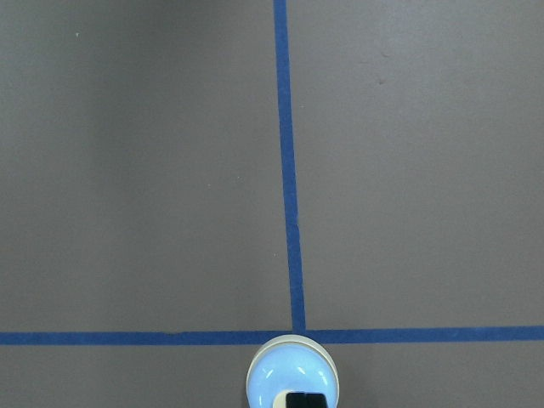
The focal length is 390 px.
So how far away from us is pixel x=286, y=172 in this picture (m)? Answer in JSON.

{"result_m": 0.300}

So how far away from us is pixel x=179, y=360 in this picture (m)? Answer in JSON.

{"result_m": 0.296}

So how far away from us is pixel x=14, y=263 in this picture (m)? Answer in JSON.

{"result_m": 0.317}

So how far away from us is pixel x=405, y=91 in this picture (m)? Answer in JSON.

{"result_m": 0.297}

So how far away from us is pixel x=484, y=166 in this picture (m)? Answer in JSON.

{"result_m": 0.286}

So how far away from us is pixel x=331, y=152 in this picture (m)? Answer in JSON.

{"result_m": 0.298}

